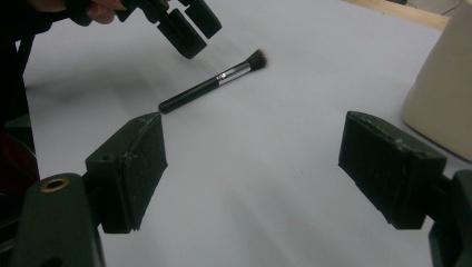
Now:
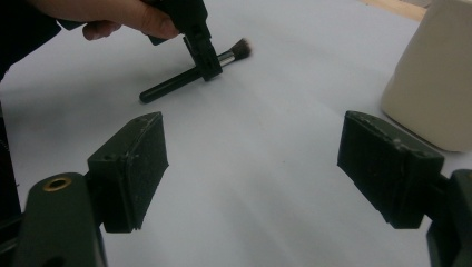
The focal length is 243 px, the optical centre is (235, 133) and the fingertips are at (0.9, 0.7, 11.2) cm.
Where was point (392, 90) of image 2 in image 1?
[413, 100]
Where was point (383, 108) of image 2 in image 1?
[404, 118]
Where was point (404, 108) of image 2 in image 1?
[427, 118]
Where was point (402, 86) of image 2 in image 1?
[424, 96]
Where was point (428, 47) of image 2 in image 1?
[452, 56]
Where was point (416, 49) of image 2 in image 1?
[440, 59]
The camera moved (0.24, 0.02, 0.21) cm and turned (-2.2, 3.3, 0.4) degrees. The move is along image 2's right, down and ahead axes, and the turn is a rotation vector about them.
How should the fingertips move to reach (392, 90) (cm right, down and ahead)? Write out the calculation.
Same point in image 1: (413, 100)
Lens distortion: small
With the camera's turn undone = (413, 100) rotated by (2.2, -3.3, -0.4) degrees = (393, 91)
Shift in x = 393 - 392 = 1 px, too small to triangulate
Estimated depth ≈ 20.8 cm
Right of the camera ≈ 13.6 cm
Down from the camera ≈ -3.7 cm
From the fingertips = (right, down, depth) - fingertips = (13.6, -3.7, 20.8) - (0.9, 0.7, 11.2) = (12.7, -4.4, 9.6) cm
Between the fingers? no
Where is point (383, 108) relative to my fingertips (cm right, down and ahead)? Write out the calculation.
Same point in image 1: (404, 118)
Lens distortion: small
With the camera's turn undone = (404, 118) rotated by (2.2, -3.3, -0.4) degrees = (384, 108)
Shift in x = 384 - 383 = 1 px, too small to triangulate
Estimated depth ≈ 22.5 cm
Right of the camera = (x - centre x) * depth / focal length = (383 - 235) * 22.5 / 243 = 13.7 cm
Down from the camera = (y - centre y) * depth / focal length = (108 - 133) * 22.5 / 243 = -2.3 cm
From the fingertips = (right, down, depth) - fingertips = (13.7, -2.3, 22.5) - (0.9, 0.7, 11.2) = (12.8, -3.0, 11.3) cm
Between the fingers? no
